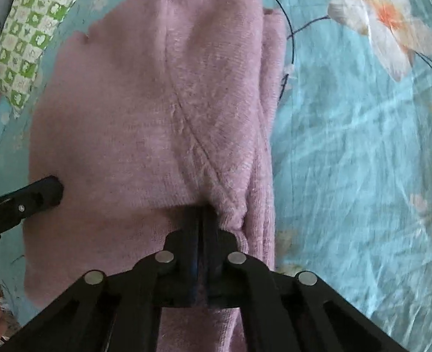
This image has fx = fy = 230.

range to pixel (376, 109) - 11.6 centimeters
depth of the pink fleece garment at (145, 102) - 12.3 centimeters
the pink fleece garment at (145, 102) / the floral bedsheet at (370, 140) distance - 13.9 centimeters
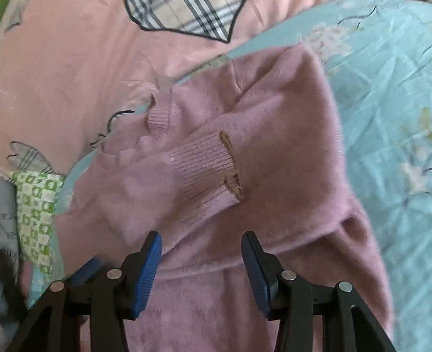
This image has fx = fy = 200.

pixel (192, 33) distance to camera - 24.1 centimeters
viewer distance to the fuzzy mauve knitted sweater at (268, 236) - 13.8 centimeters
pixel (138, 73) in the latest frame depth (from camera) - 28.0 centimeters
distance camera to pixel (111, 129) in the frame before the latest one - 12.7 centimeters
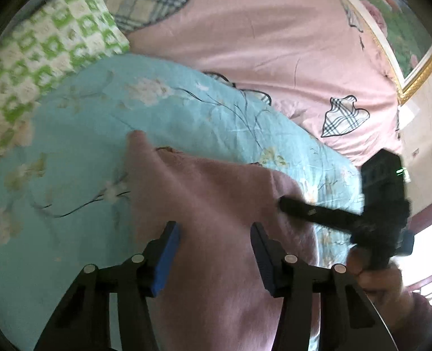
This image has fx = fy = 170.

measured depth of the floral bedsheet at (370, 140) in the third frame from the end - 11.5 centimeters
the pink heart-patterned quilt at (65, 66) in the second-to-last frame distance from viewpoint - 22.3 centimeters
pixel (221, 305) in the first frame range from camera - 7.1 centimeters
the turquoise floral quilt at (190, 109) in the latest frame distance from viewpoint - 28.3 centimeters
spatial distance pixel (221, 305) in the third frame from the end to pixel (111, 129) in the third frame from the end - 11.4 centimeters
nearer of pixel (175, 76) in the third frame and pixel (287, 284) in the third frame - Pixel (287, 284) in the third frame
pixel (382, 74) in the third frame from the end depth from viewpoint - 11.6 centimeters
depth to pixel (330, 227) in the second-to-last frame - 11.4 centimeters
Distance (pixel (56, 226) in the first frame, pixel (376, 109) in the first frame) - 23.9 centimeters
